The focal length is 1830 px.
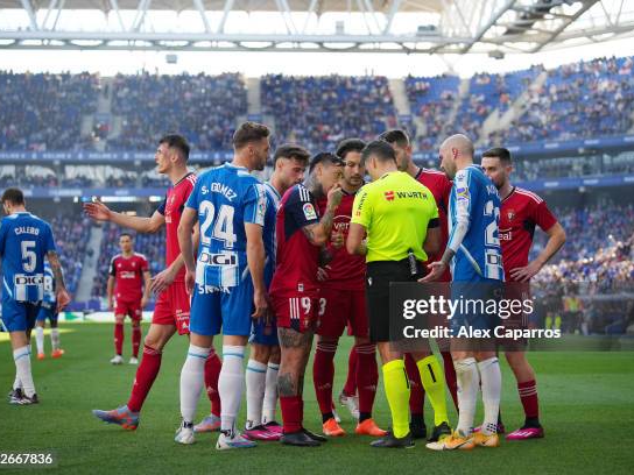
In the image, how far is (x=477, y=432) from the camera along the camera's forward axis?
13784mm

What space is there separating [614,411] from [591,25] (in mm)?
58720

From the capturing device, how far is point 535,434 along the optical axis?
14461 mm

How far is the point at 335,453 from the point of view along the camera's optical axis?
1316 cm

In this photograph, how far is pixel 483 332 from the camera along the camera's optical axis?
540 inches

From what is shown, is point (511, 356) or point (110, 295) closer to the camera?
point (511, 356)

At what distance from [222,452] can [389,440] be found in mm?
1255

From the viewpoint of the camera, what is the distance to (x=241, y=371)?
14.0 metres

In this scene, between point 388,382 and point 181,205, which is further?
point 181,205

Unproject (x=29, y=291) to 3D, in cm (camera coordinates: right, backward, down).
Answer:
(-319, -2041, 60)

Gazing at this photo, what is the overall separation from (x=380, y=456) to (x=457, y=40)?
56.6 metres

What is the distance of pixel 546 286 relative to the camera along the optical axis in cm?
5210

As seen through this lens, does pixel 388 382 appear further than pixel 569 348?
No

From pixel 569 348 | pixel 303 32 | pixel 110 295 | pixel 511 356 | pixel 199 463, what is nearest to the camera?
pixel 199 463

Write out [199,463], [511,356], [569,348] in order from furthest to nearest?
1. [569,348]
2. [511,356]
3. [199,463]

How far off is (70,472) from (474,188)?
408 cm

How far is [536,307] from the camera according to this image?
48381 mm

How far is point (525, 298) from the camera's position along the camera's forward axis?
15.4 metres

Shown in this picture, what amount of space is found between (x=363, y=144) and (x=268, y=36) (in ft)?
163

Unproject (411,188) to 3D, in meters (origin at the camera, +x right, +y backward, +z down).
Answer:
(0.70, -13.60, -0.37)

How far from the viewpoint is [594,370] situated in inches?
1129

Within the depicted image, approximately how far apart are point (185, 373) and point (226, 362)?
0.48 meters

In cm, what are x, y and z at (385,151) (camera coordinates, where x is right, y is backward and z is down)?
(52, -1394, -65)
